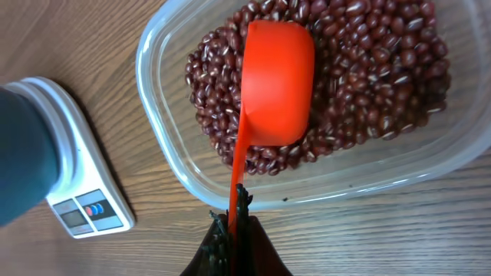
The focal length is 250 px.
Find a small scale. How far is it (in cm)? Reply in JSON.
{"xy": [86, 200], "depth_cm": 31.5}
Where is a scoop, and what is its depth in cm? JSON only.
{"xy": [278, 54], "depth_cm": 10.7}
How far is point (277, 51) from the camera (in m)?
0.107
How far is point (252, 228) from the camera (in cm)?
7.8
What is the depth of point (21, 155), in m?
0.235
